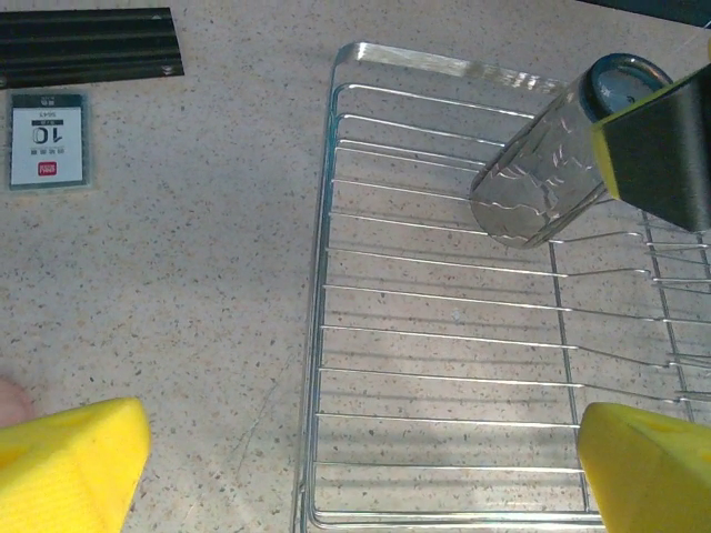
1. I need the dish rack at pixel (462, 350) at the small white card. Do I move it left or right in the picture?
left
2. Taking the dish rack at pixel (462, 350) as the starting point, is the small white card up or down in the frame?
up
